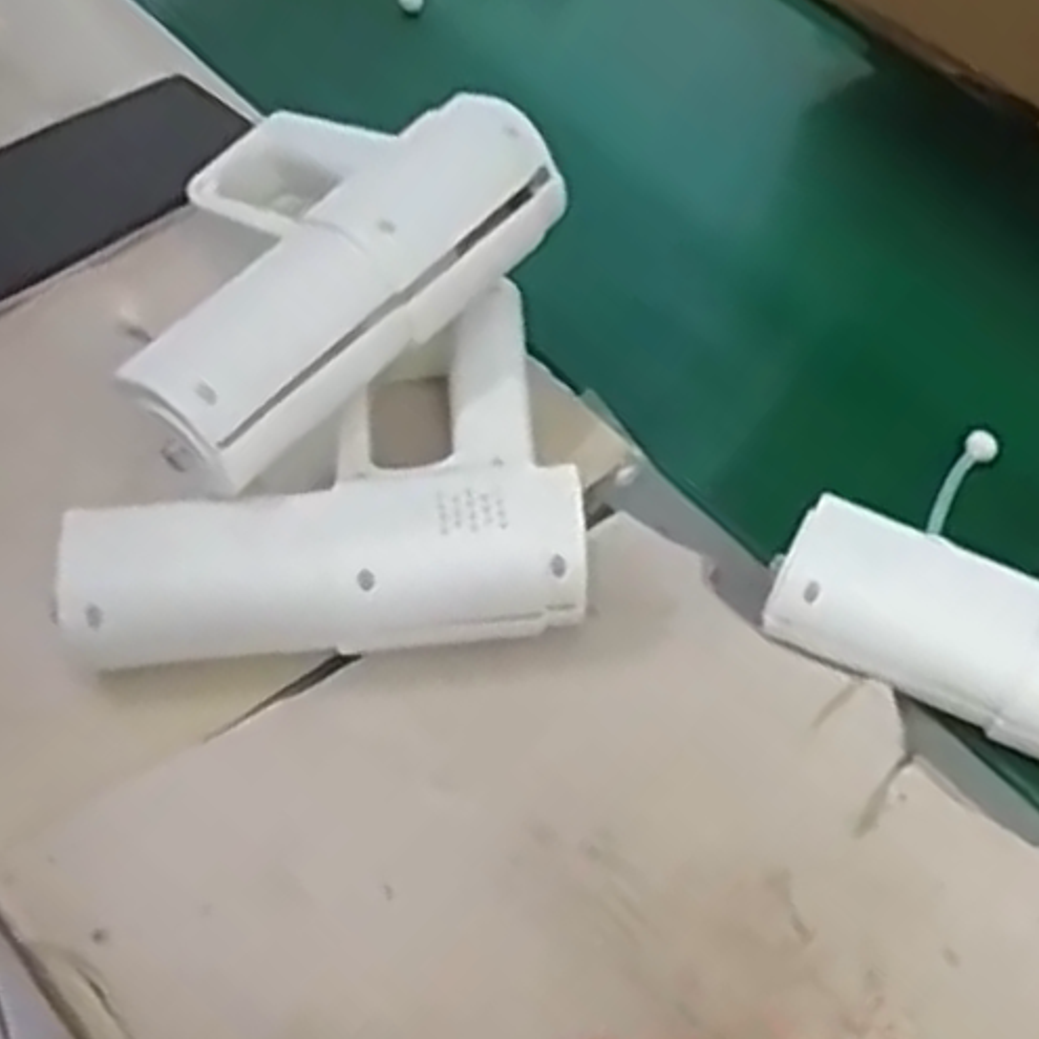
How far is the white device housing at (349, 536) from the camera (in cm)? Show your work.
Edges: (68, 645), (578, 469)
True span ≈ 23.6 cm
Apparent span = √((578 − 68)² + (645 − 469)²) = 540 px
Focal length ≈ 1350 px
Distance from the camera = focal length × true span ÷ apparent span = 1350 × 23.6 ÷ 540 = 59.0 cm
